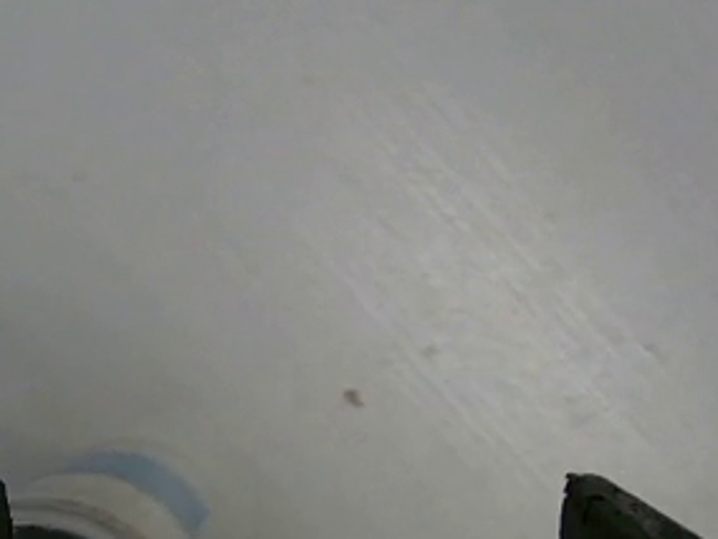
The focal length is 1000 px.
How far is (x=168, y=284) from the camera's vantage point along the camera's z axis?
12.76 inches

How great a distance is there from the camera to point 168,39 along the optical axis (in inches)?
13.05

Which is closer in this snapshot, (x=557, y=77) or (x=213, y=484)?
(x=213, y=484)

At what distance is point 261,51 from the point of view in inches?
13.15

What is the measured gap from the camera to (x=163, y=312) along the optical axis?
1.060 ft

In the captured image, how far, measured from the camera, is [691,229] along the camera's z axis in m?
0.34

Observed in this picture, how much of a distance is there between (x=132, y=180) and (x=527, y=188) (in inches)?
5.12

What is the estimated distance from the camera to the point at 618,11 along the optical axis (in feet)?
1.14

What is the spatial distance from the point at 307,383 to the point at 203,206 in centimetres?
6.7

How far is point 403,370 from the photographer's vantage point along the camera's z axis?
12.94 inches

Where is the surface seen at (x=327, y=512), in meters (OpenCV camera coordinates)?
(-0.011, 0.080, 0.322)

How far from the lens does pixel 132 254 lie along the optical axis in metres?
0.32

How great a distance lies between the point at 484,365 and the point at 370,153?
0.261 feet

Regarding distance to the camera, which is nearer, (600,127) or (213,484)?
(213,484)

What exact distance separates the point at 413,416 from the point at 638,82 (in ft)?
0.44

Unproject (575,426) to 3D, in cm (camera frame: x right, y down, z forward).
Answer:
(7.2, 5.3, 33.3)

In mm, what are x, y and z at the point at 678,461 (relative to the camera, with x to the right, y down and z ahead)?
(108, 65, 335)

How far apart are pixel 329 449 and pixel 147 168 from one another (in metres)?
0.11

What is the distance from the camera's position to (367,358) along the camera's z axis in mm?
328

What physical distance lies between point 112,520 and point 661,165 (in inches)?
9.04
